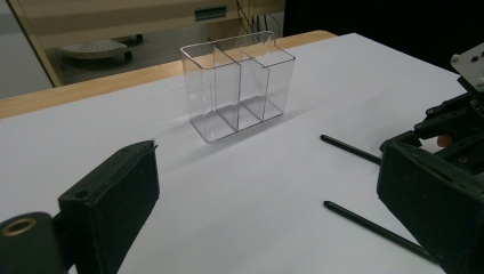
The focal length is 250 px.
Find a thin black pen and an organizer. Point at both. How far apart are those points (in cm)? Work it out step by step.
Thin black pen: pixel (340, 210), depth ≈ 24.0 cm
Organizer: pixel (238, 67), depth ≈ 26.1 cm
Difference in the image plane ≈ 17.5 cm
Depth difference = 26.1 - 24.0 = 2.1 cm
Straight-line distance = √(difference in the image plane² + depth difference²) = √(17.5² + 2.1²) = 17.6 cm
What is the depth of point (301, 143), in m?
0.318
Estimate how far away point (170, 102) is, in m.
0.370
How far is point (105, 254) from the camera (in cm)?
6.5
